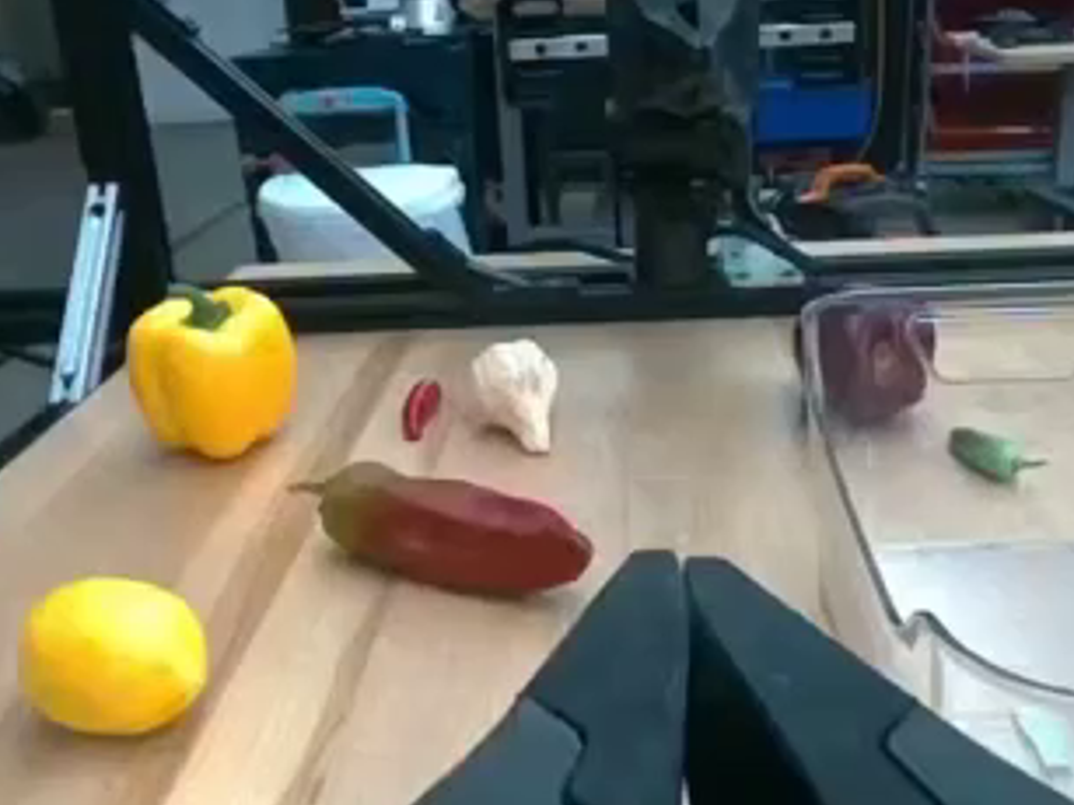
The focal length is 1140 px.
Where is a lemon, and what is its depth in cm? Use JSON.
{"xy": [113, 638], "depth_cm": 35.9}
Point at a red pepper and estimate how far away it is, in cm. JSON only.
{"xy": [456, 537], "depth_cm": 44.7}
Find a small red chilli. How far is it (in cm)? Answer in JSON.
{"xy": [425, 397], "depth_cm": 62.6}
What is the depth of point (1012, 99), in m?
3.737
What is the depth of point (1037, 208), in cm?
255.1
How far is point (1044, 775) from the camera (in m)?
0.338
